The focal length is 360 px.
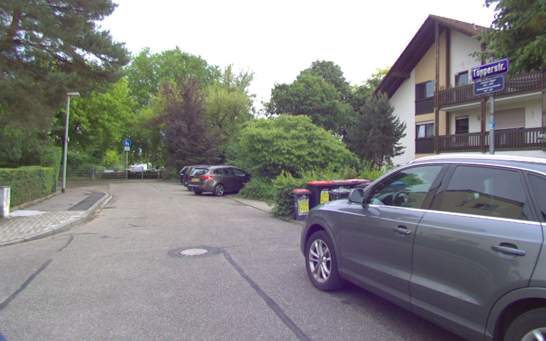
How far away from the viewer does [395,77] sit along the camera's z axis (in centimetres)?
2662

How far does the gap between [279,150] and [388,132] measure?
7.33m

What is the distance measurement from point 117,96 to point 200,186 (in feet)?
48.3

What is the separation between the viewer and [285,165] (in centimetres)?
1768

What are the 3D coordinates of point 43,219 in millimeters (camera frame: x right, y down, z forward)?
(-6010, 1228, 9428)

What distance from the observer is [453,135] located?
21468mm

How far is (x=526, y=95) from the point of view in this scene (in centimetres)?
1783

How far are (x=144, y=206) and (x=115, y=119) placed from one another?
16542 mm

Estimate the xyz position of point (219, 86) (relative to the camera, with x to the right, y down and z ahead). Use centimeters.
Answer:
(-627, -954, 4152)

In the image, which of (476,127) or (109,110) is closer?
(476,127)

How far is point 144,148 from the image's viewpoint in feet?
190

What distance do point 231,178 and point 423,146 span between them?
1467cm

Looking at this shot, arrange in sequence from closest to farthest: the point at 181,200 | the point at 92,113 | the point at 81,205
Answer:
the point at 81,205, the point at 181,200, the point at 92,113

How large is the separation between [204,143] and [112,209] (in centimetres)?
1815

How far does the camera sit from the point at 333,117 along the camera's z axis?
3881 centimetres

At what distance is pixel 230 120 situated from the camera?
1573 inches

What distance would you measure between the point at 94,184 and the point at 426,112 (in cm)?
2509

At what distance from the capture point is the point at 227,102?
3429 centimetres

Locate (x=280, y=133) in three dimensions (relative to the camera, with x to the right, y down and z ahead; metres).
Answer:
(0.35, -1.75, 17.41)

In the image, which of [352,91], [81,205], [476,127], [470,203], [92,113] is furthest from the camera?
[352,91]

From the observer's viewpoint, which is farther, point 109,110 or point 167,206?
point 109,110

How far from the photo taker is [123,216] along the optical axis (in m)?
10.9
